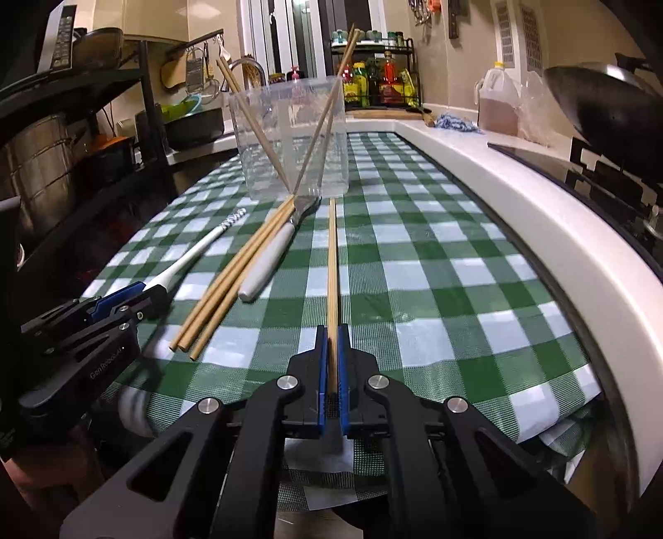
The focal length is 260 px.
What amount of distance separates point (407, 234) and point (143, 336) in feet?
0.80

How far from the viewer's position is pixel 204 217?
0.31 m

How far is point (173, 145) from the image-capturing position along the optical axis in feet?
2.18

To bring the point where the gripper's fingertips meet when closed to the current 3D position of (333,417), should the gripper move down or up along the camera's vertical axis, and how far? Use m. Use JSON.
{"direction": "down", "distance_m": 0.032}

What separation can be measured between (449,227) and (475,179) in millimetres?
87

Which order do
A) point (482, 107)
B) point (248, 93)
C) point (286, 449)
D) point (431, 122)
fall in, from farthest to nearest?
point (482, 107)
point (431, 122)
point (248, 93)
point (286, 449)

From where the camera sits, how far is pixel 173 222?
12.39 inches

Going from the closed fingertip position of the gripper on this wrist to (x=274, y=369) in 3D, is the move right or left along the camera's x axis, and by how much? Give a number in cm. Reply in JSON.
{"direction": "left", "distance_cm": 3.2}

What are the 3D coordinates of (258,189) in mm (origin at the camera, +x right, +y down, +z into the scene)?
(-100, -113, 326)

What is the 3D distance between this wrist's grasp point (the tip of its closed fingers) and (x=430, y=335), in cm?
5.8

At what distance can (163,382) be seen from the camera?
120 millimetres

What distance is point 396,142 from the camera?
24.00 inches

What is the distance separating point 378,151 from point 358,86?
0.70 metres

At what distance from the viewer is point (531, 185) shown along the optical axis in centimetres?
18.7

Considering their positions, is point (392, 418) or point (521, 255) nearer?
point (392, 418)

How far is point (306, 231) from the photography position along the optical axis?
24.6cm

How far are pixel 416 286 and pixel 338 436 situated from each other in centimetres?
11.4

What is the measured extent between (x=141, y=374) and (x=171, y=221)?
10.47 inches

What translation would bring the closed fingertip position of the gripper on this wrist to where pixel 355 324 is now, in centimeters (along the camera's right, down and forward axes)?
(1.4, -0.4, 2.3)

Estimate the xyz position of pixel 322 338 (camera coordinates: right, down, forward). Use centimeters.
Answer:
(-0.4, 3.0, 11.0)

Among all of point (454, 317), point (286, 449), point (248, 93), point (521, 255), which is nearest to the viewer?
point (286, 449)

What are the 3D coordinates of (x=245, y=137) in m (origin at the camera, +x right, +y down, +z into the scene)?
(-0.111, -0.173, 0.283)

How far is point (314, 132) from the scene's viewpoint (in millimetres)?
276

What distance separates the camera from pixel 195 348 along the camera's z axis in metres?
0.14

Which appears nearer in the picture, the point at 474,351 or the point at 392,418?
the point at 392,418

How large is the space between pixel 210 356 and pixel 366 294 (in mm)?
110
